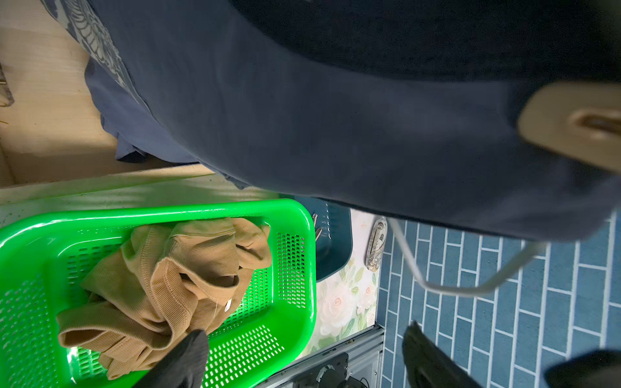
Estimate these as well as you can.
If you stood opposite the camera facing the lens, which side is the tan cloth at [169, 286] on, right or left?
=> right
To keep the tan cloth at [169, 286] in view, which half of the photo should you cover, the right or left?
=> right
